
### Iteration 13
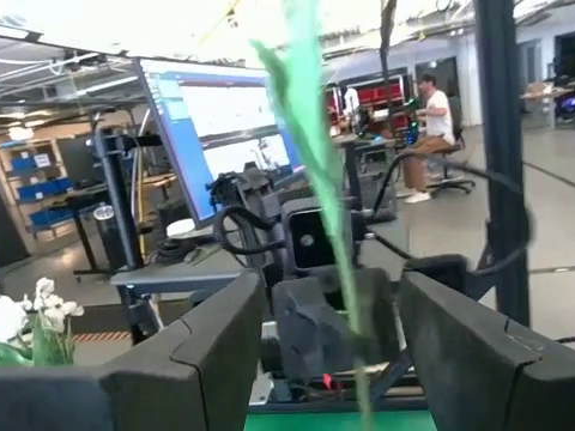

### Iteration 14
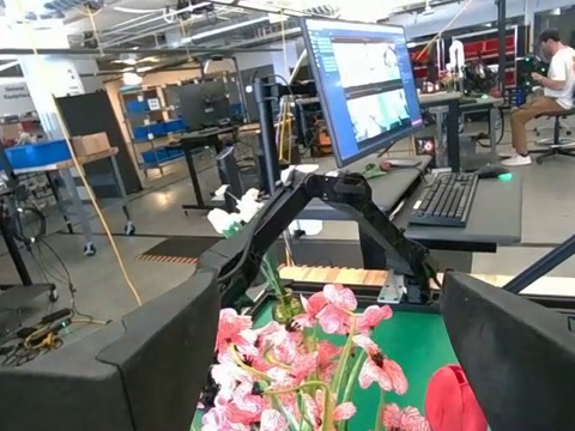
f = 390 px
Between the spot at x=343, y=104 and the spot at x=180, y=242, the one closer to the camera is the spot at x=343, y=104.
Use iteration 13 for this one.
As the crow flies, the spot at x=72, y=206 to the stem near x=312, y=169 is 4.50m.
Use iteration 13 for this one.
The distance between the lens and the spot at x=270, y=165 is 1.27m.
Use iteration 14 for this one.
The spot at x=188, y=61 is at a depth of 5.72m.
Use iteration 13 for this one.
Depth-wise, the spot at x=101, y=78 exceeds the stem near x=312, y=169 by 5.22m.
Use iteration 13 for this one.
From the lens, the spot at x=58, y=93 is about 5.38m away.
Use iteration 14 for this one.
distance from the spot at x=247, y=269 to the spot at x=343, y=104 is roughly 0.74m
